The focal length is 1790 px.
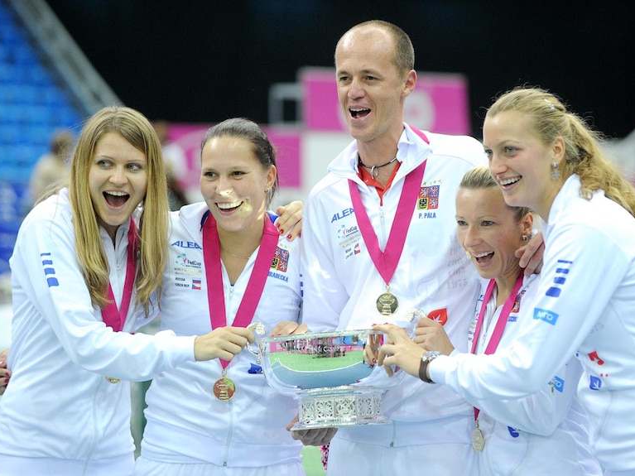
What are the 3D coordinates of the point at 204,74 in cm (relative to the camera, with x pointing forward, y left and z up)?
(3091, 194, 282)

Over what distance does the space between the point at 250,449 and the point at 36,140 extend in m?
21.7

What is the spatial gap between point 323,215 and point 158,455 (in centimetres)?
125

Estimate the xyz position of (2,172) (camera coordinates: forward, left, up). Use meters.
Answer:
(26.34, 4.62, 0.96)

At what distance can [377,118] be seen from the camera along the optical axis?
278 inches

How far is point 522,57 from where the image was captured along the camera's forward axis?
112 ft

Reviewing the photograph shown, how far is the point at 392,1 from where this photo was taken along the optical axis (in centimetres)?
3399

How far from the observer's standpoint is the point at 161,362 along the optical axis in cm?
618

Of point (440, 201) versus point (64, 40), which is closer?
point (440, 201)

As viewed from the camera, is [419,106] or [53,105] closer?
[419,106]

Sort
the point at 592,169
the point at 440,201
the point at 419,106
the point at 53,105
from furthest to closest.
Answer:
the point at 53,105
the point at 419,106
the point at 440,201
the point at 592,169

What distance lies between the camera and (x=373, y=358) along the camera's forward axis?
6.03 meters

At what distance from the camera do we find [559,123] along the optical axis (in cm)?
563

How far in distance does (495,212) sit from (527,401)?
795mm

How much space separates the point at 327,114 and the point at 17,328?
14986mm

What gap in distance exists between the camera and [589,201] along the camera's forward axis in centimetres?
536

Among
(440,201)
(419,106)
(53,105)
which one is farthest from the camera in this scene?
(53,105)

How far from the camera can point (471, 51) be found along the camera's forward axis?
33.9 metres

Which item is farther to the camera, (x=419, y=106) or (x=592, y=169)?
(x=419, y=106)

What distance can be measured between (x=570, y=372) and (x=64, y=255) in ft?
5.94

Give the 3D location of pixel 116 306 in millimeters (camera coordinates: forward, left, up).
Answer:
(6514, 732, -250)

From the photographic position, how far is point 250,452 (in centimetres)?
656

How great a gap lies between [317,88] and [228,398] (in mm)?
15146
